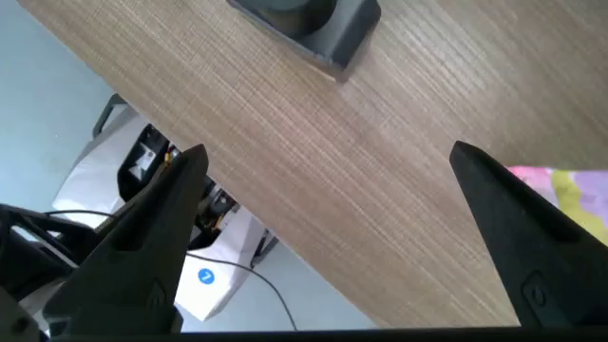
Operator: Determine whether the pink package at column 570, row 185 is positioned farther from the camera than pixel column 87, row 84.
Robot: no
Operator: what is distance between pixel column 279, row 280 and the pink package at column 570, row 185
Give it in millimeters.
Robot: about 975 mm
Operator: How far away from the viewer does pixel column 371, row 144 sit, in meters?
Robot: about 0.234 m
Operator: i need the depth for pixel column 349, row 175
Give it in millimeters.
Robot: about 241 mm
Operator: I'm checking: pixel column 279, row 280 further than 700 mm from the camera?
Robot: yes
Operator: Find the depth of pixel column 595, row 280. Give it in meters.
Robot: about 0.062 m
